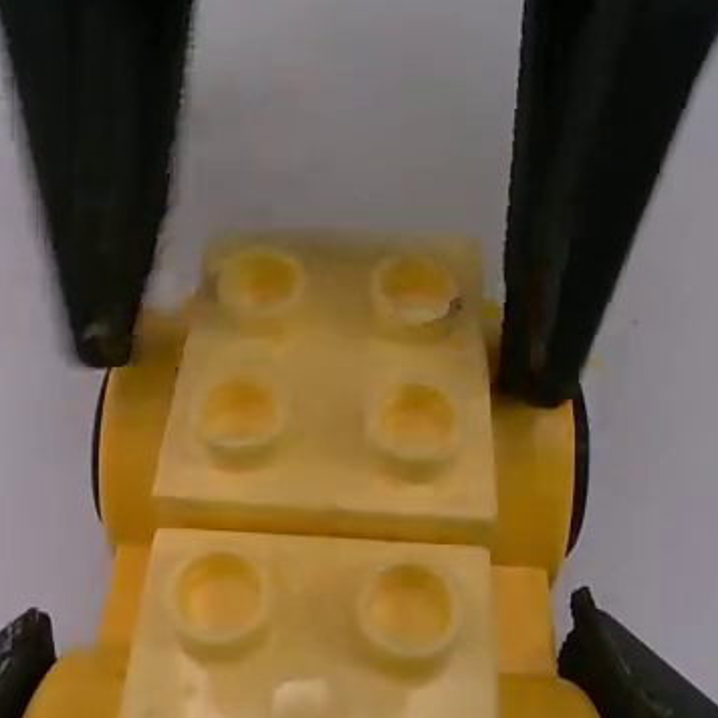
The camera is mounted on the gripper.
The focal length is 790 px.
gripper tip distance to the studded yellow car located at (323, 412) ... 3 cm.
